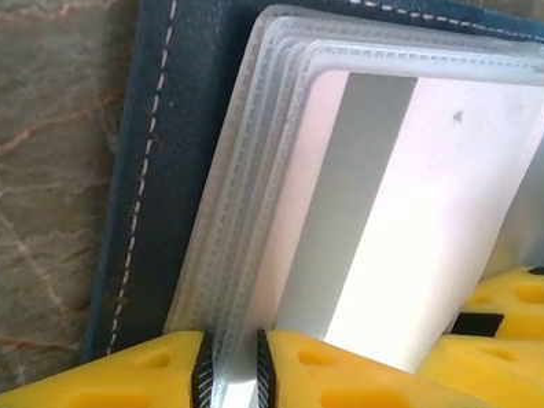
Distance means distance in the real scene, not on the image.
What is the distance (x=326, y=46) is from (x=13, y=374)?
0.219 ft

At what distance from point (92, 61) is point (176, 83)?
0.011 m

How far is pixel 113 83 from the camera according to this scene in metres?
0.069

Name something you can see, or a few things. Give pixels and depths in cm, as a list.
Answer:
- white card [426, 195]: 9.8 cm

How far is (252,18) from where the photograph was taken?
7.2 cm

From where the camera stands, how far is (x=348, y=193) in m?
0.086

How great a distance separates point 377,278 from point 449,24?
47 mm

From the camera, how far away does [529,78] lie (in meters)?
0.098

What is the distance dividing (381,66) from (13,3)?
4.9cm

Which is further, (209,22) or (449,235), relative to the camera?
(449,235)

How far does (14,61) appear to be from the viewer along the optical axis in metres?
0.060

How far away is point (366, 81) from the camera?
0.077 m

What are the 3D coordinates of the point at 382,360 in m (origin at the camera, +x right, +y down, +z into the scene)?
(0.023, 0.032, 0.118)

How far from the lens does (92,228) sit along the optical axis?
7.7 centimetres

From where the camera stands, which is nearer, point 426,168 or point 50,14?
point 50,14

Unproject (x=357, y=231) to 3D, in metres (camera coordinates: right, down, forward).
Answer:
(0.014, 0.004, 0.092)

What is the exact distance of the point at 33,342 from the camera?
8.1 centimetres

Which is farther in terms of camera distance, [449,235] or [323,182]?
[449,235]
